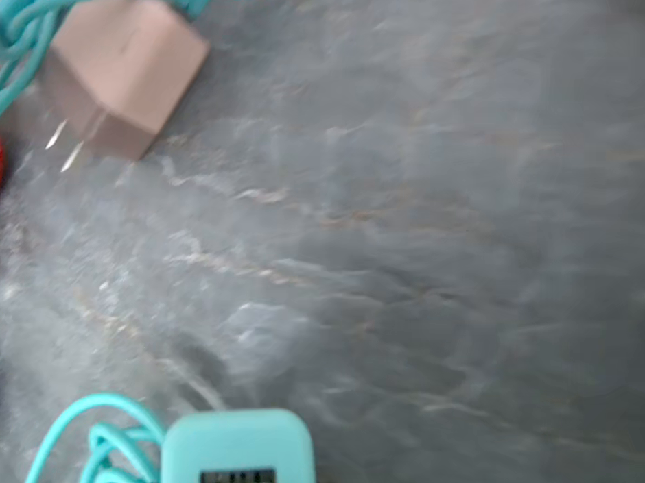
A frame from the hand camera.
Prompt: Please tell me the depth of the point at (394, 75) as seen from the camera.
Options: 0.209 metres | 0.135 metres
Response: 0.135 metres

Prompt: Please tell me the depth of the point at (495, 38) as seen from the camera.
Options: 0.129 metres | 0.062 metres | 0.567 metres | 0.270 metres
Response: 0.129 metres

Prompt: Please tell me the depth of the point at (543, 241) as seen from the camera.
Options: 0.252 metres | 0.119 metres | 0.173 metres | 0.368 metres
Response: 0.119 metres

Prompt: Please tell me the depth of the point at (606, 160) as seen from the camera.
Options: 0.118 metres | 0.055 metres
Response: 0.118 metres

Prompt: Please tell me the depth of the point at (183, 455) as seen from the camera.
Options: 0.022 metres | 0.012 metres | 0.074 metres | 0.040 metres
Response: 0.074 metres

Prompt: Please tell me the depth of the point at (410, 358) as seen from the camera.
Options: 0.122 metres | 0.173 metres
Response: 0.122 metres

